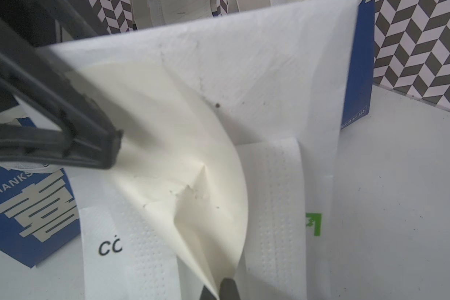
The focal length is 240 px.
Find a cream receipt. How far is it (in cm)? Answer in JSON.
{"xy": [177, 152], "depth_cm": 9.2}
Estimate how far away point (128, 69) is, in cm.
8.5
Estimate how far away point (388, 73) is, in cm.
44.9
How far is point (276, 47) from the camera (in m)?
0.08
